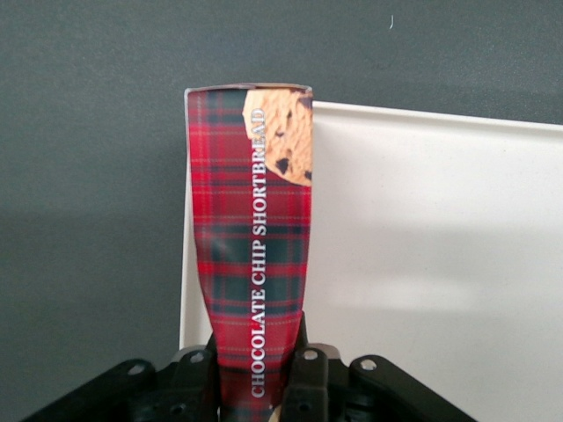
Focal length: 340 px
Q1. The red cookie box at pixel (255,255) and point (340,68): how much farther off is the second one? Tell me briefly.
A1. The gap is 8.4 cm.

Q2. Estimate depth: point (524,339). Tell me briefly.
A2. 22.2 cm, roughly.

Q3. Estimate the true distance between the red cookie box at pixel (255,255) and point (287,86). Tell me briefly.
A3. approx 5.3 cm

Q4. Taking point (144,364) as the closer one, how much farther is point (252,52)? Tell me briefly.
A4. 8.1 cm.

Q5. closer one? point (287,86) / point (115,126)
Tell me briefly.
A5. It looks like point (287,86) is nearer.

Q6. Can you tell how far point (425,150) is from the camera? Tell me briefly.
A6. 20.3 cm from the camera.

